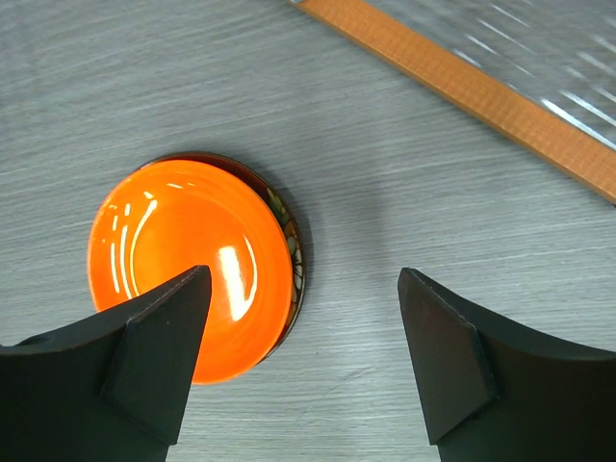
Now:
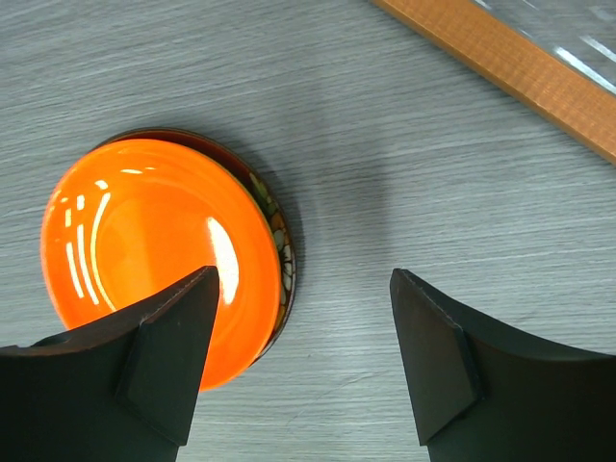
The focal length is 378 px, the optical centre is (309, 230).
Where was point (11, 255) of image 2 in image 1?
[56, 264]
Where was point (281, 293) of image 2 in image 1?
[293, 292]
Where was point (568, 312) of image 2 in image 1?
[546, 308]
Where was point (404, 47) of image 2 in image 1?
[394, 85]
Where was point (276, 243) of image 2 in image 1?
[289, 248]
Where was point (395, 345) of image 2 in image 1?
[395, 341]
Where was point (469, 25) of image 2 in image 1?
[444, 67]
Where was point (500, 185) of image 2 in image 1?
[480, 197]
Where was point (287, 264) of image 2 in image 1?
[298, 266]
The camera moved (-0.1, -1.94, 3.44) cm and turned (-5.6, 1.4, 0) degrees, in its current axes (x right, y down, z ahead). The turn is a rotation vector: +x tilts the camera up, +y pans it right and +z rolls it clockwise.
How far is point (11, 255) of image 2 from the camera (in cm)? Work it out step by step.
Match in image 1: (56, 264)
Lens distortion: small
Without the rotation = (56, 264) rotated by (5.6, -1.4, 0) degrees = (43, 227)
Disparity in x = 43 - 11 = 32 px
Pixels from centre = 43 - 309 = -266 px
Depth = (focal length * move right - pixels from centre * move ahead) / disparity = (378 * (-0.1) - (-266) * 3.44) / 32 = (-37.8 - (-915.04)) / 32 = 877.24 / 32 = 27.4 cm
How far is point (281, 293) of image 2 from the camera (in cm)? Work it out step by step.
Match in image 1: (293, 292)
Lens distortion: small
Without the rotation = (293, 292) rotated by (5.6, -1.4, 0) degrees = (284, 255)
Disparity in y = 255 - 293 = -38 px
Pixels from centre = 255 - 230 = 25 px
Depth = (focal length * move down - pixels from centre * move ahead) / disparity = (378 * (-1.94) - 25 * 3.44) / (-38) = (-733.32 - 86) / (-38) = -819.32 / (-38) = 21.6 cm
